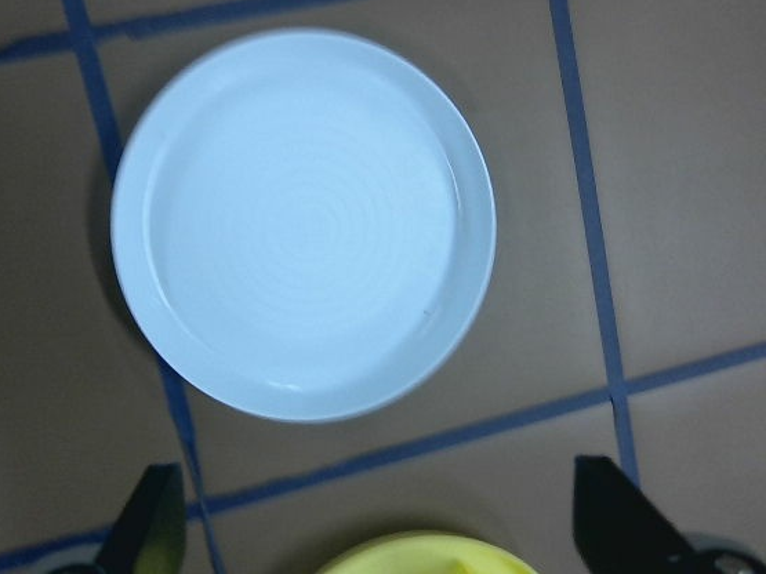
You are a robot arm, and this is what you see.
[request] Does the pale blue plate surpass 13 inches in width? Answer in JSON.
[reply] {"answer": false}
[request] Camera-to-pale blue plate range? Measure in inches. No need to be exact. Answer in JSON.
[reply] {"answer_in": 13}
